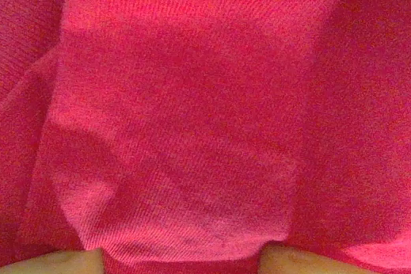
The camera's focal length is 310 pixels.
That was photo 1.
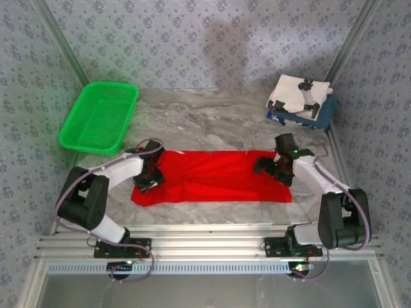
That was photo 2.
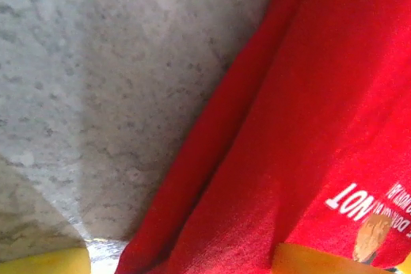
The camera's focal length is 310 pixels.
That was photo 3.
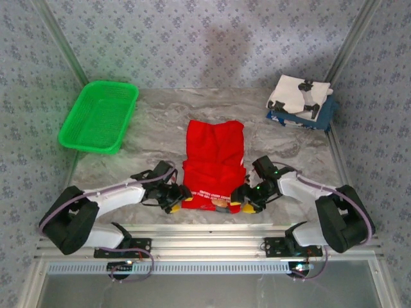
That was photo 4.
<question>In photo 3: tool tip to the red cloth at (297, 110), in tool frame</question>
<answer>Right by 1.1 inches, then up by 1.8 inches, then forward by 0.1 inches.</answer>
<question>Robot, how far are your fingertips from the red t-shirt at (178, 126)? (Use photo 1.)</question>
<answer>1.7 inches.</answer>
